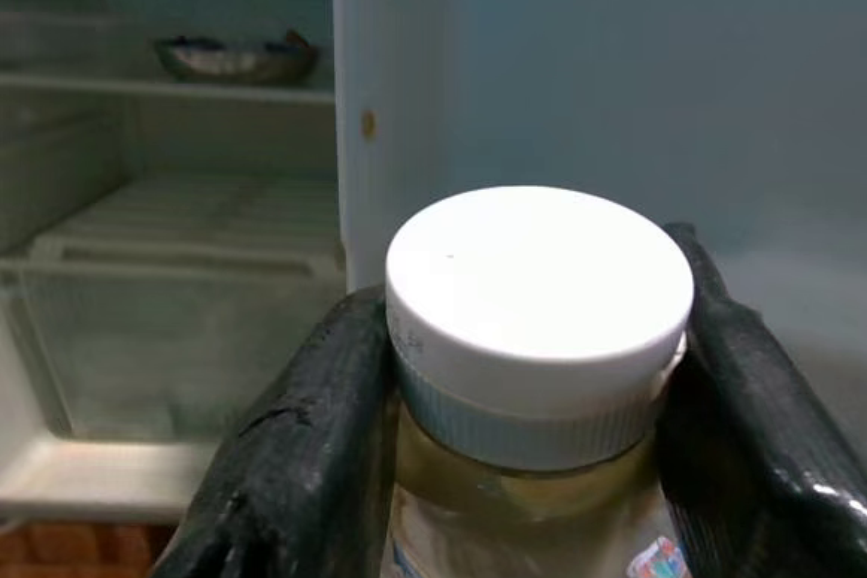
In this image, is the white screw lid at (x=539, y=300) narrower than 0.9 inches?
No.
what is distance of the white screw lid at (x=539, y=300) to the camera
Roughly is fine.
3 inches.
